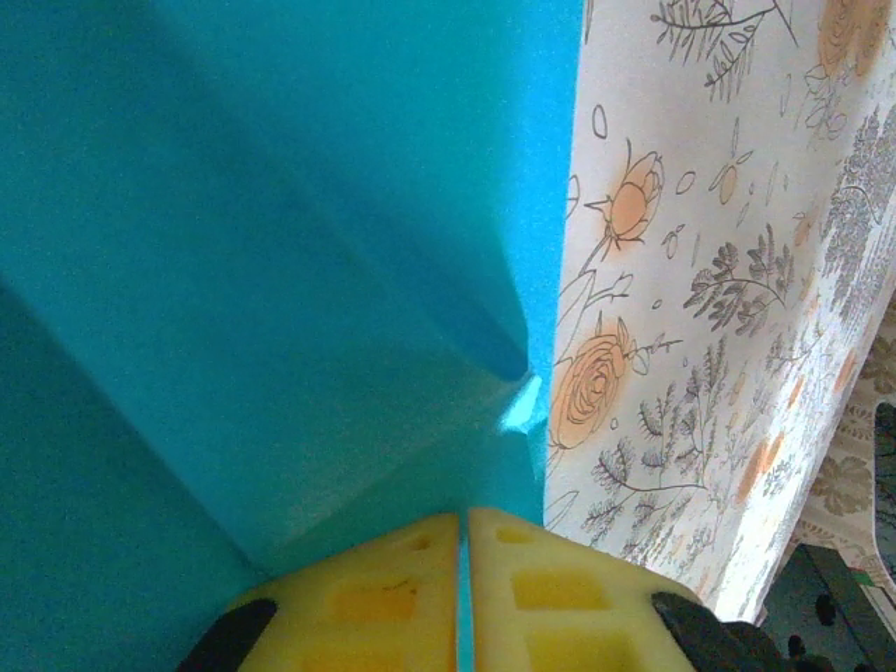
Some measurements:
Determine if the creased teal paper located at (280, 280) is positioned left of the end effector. Yep
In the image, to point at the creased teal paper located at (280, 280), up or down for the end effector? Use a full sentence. To line up on the creased teal paper located at (280, 280), the camera view shows the gripper should go up.
